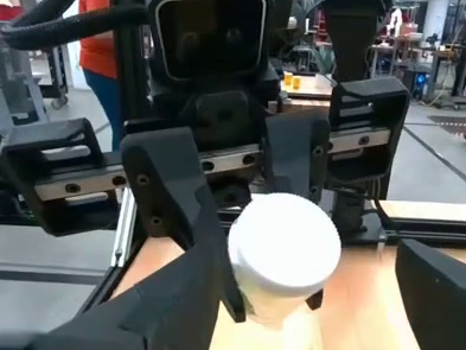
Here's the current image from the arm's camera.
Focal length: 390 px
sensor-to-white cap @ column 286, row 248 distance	3.6 inches
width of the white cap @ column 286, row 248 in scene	1.0 inches
